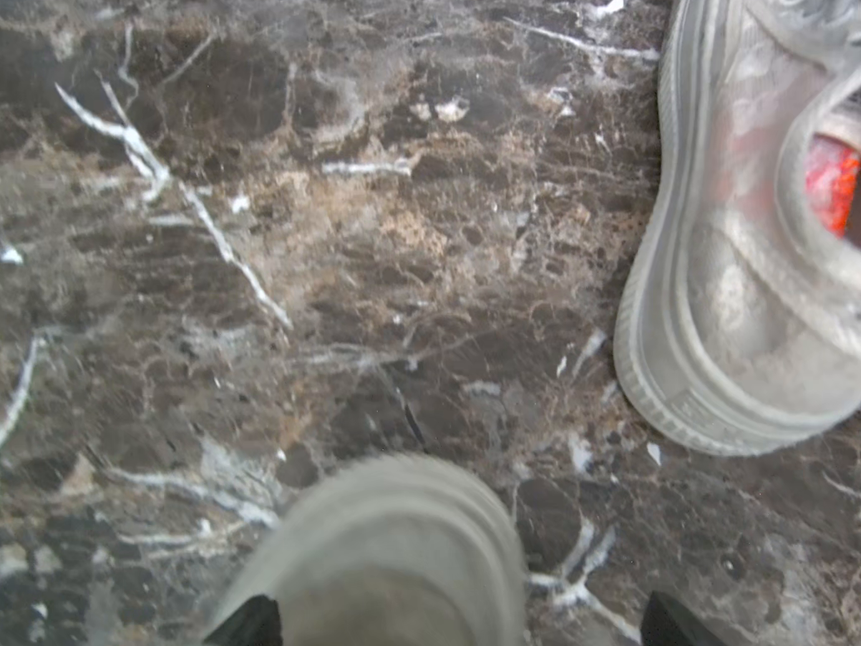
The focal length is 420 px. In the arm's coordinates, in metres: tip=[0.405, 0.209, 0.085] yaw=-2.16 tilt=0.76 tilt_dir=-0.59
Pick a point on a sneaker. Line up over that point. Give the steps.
Sneaker: at (769, 316)
Spot straight below the gripper: (459, 573)
Gap right in the image ≈ 0.086 m
Gap up in the image ≈ 0.069 m
Image right, in the arm's axes = (cos(yaw), sin(yaw)) = (cos(-2.16), sin(-2.16)) = (-0.556, -0.831)
Image up, in the arm's axes = (-sin(yaw), cos(yaw)) = (0.831, -0.556)
Move = gap right × image right + gap up × image up = 0.086 × (-0.556, -0.831) + 0.069 × (0.831, -0.556) = (0.010, -0.110) m
Goal = tip + move = (0.405, 0.209) + (0.010, -0.110) = (0.415, 0.099) m
Length of the move = √(0.010² + (-0.110)²) = 0.110 m
Lined up to begin with (within 0.02 m)? 0.110 ≥ 0.02, so no
